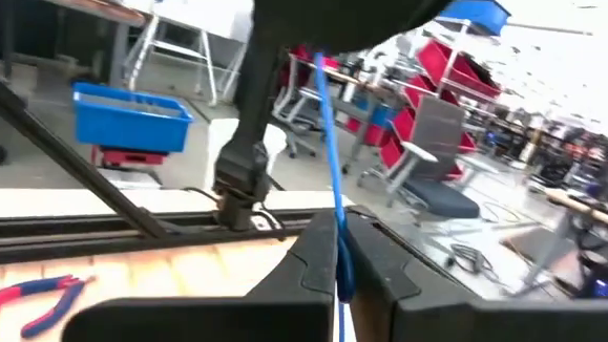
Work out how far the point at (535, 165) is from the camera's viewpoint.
4.65 meters.
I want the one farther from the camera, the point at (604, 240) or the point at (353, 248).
The point at (604, 240).
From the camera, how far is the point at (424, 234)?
2.62 meters.
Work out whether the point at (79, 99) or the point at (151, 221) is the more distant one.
The point at (79, 99).
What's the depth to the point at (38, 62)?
2.56 meters.
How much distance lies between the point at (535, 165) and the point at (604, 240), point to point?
2.94 meters.
